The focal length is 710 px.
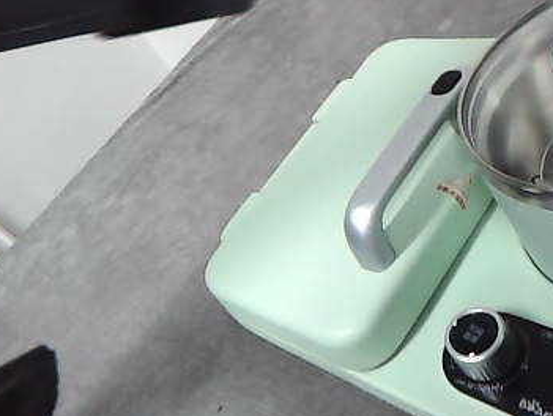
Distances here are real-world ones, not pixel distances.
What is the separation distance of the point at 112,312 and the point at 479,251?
399 mm

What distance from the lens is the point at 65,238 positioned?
0.85m

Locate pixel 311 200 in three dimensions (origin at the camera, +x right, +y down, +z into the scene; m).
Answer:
(0.024, -0.005, 0.490)

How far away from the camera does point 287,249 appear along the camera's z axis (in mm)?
468

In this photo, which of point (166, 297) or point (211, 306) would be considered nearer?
point (211, 306)

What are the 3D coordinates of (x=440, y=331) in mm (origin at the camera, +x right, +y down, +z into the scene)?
(93, 70, 399)

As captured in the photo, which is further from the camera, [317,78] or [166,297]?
[317,78]

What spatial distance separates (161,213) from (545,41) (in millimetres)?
491

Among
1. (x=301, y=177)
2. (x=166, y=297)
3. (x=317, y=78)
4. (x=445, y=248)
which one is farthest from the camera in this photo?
(x=317, y=78)

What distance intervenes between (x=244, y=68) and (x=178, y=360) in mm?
424

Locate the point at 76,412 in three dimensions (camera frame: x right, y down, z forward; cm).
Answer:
(-17.1, 17.5, 62.6)

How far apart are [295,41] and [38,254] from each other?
1.308ft

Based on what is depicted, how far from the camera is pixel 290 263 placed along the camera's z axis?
1.501 feet

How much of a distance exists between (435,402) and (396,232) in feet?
0.32

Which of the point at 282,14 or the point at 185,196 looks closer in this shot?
the point at 185,196

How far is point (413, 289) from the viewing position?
0.40 m

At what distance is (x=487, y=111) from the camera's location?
0.37 metres

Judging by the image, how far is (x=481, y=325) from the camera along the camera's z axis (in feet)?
1.19

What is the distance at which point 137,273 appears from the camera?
0.72 m

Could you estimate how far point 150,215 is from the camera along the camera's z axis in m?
0.78

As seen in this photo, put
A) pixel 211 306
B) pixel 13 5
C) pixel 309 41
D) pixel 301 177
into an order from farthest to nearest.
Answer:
pixel 309 41 > pixel 211 306 > pixel 301 177 > pixel 13 5

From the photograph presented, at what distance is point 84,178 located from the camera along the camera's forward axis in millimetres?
933

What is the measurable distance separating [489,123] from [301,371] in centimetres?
23.9
